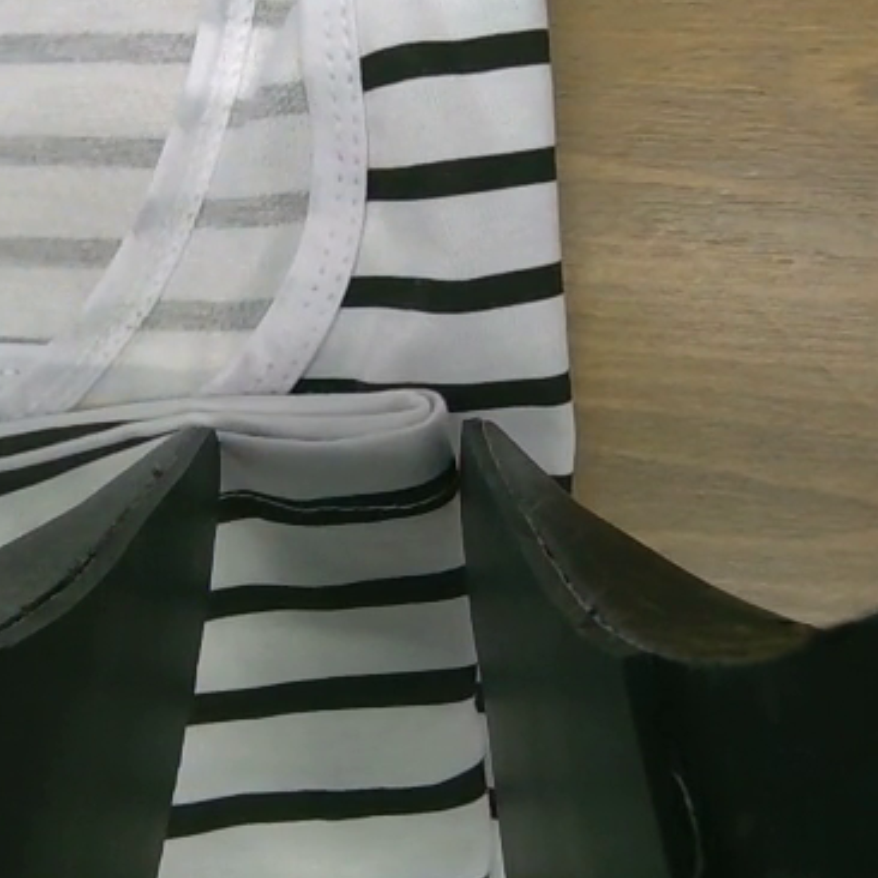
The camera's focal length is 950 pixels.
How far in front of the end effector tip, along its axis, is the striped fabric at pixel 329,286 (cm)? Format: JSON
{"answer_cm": 2.8}
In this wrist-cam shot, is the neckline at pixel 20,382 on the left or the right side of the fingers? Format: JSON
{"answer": "left"}
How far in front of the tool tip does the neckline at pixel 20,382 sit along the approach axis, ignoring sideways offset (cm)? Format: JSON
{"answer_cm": 2.1}
